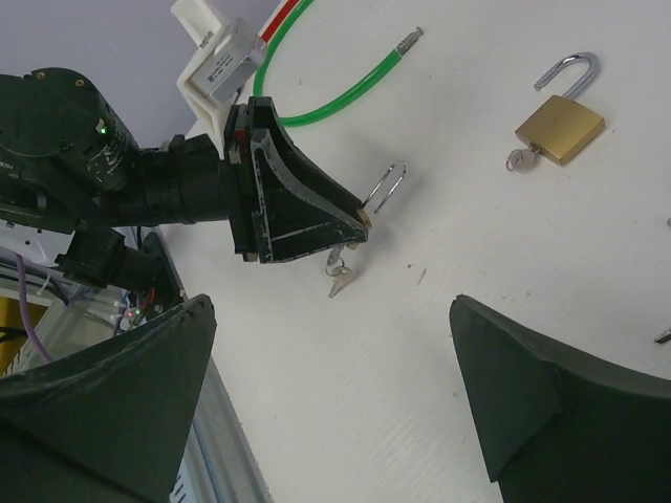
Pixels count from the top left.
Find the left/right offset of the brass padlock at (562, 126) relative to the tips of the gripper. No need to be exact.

Right: 7in.

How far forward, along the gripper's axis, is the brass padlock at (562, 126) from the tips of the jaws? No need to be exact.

7in.

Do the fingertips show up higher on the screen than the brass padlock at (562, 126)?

No.

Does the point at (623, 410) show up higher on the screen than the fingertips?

No.

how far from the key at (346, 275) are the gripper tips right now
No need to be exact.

10in.

